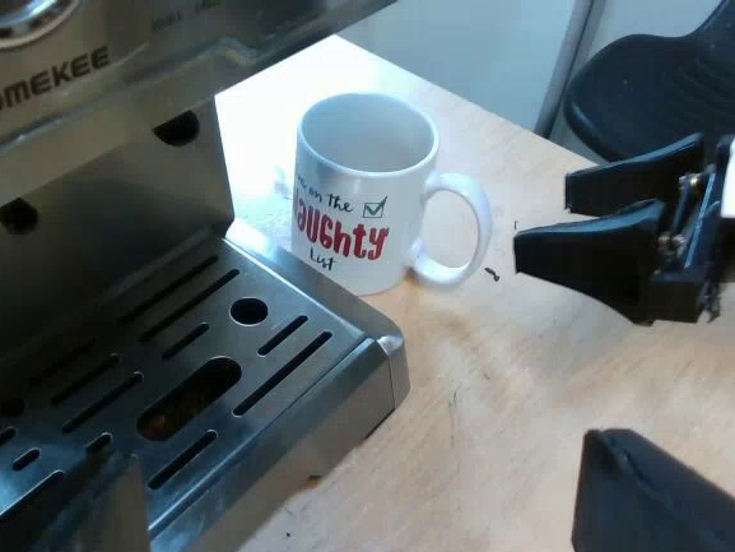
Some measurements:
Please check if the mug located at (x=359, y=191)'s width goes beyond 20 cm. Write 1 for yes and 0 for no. 0
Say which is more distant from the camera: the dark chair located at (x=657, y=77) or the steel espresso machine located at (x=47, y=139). The dark chair
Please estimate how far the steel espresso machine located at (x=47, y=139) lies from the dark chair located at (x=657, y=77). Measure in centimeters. 104.8 cm
